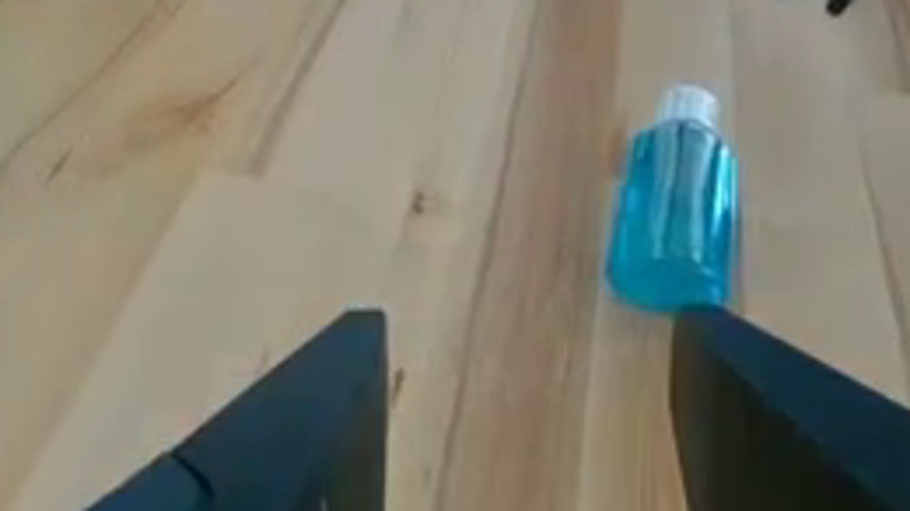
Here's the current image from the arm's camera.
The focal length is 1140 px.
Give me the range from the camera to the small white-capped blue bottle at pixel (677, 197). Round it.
approximately 0.34 meters
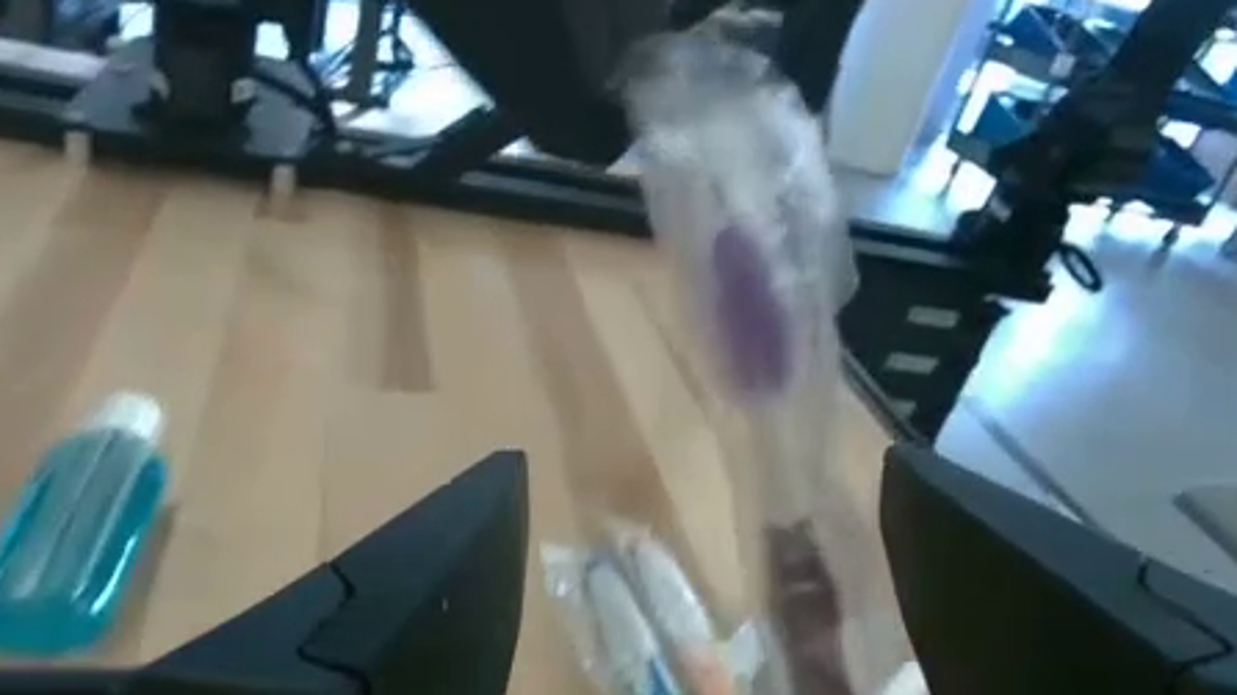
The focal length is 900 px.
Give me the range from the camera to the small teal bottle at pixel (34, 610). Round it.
approximately 0.22 meters
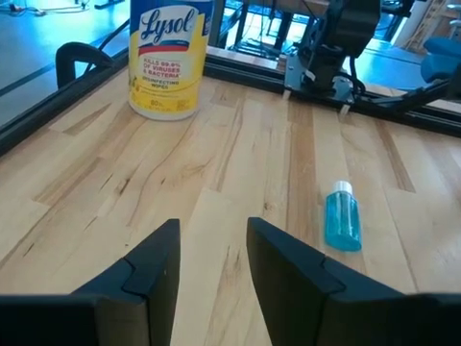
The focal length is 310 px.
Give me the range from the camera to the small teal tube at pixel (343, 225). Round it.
approximately 0.31 meters
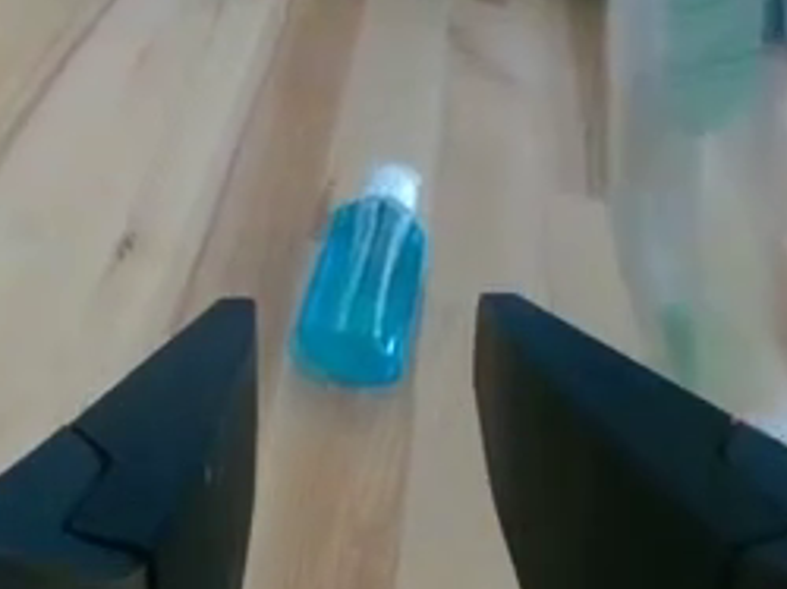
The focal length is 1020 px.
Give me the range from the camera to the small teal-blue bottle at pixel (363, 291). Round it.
approximately 0.32 meters
